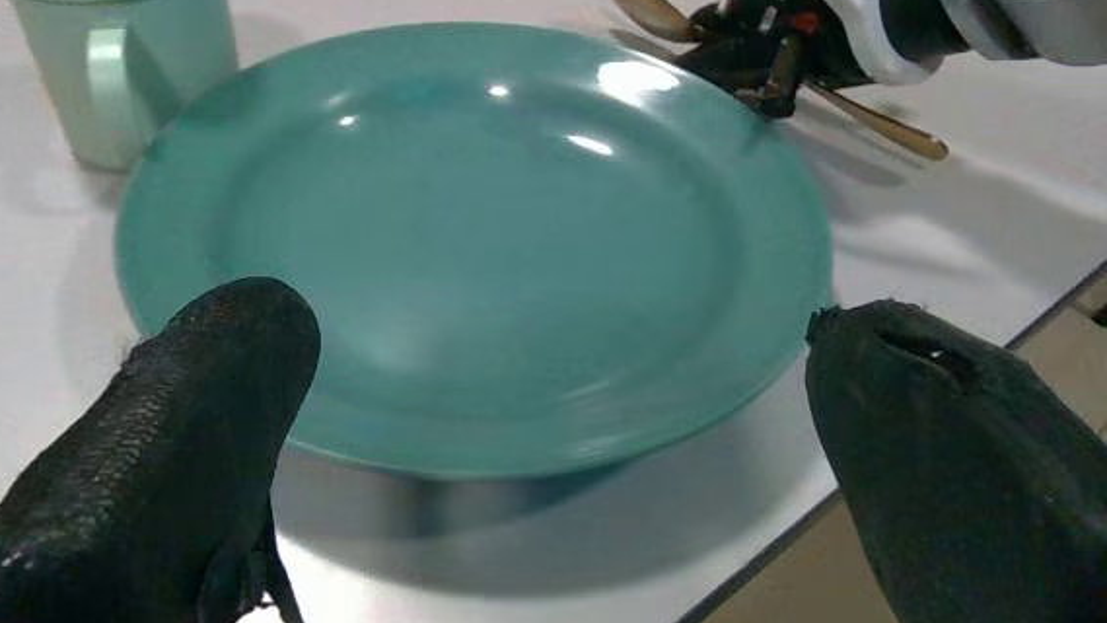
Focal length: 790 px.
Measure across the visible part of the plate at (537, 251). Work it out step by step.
True size ≈ 21.8 cm
Opposite edges: (117, 251), (829, 251)
Size in pixels = 829 - 117 = 712 px
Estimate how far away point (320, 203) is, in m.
0.29
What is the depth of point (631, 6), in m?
0.39
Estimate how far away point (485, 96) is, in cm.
33.5
